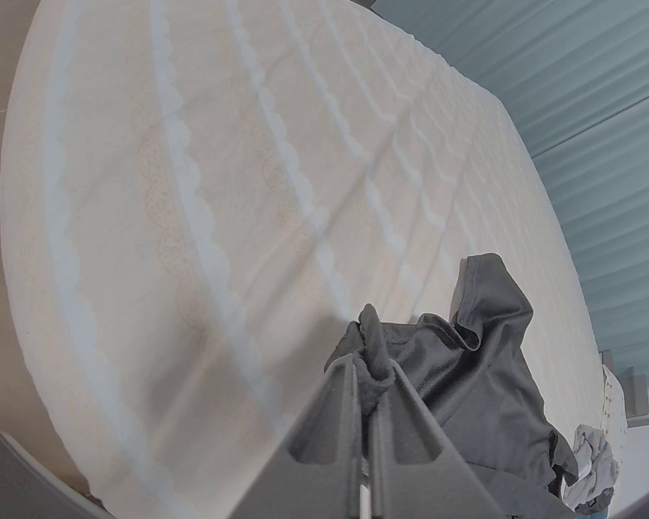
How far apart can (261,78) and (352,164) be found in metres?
0.111

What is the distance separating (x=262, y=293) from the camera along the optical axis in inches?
6.20

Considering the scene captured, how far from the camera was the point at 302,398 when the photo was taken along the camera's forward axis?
154mm

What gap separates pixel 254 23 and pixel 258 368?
0.303m

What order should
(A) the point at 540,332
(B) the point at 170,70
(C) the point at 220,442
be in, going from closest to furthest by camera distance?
(C) the point at 220,442 → (B) the point at 170,70 → (A) the point at 540,332

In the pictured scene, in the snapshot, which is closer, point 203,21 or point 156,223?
point 156,223

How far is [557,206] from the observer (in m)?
1.084

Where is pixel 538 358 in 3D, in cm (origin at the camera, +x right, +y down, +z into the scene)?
(36.0, 18.5, 35.6)

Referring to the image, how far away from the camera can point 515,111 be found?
42.58 inches

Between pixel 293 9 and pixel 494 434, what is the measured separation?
1.825 feet

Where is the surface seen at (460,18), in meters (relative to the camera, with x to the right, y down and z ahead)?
(0.800, -1.480, 1.069)

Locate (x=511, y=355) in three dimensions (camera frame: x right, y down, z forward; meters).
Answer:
(0.236, 0.132, 0.282)

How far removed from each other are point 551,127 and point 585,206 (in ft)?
1.541

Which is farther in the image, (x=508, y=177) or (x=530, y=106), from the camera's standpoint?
(x=530, y=106)

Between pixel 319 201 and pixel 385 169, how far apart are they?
94mm

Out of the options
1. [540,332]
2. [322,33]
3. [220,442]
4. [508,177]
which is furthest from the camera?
[508,177]

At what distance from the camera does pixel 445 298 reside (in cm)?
24.7

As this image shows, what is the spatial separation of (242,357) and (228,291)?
3.8 cm

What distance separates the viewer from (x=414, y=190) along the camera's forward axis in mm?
264

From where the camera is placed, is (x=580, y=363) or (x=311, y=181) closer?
(x=311, y=181)

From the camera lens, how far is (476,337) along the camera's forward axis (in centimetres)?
23.8

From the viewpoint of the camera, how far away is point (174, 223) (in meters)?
0.139

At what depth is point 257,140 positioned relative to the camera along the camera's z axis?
17.9 centimetres
